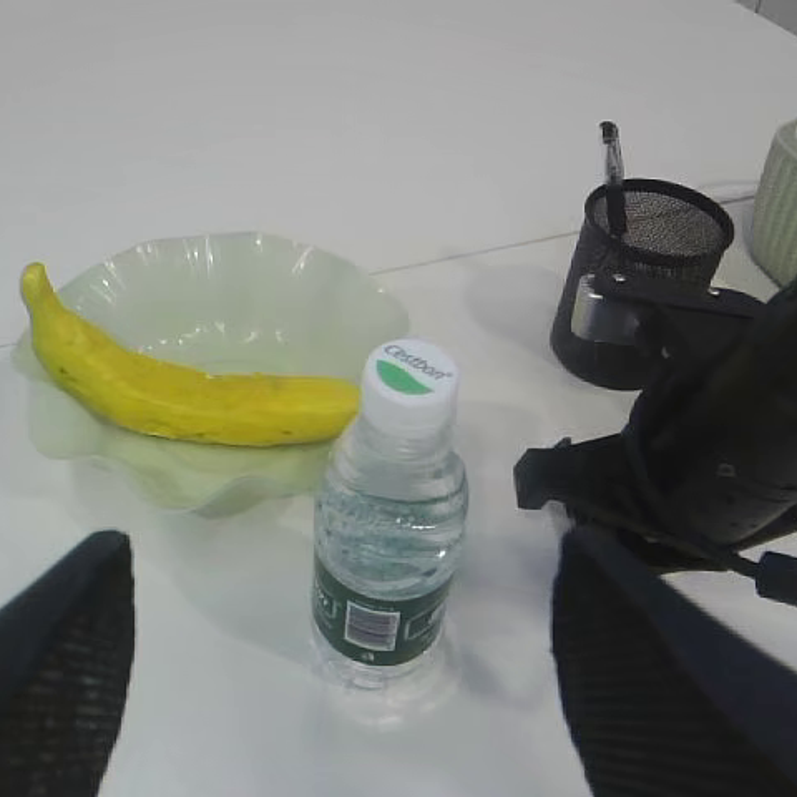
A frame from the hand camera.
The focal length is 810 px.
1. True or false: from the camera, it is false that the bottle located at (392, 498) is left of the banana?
true
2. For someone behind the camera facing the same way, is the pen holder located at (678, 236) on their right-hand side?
yes
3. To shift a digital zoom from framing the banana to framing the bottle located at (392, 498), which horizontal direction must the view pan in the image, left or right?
right
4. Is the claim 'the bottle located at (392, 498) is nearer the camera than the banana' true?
yes
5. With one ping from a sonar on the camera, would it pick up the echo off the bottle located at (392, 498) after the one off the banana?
no
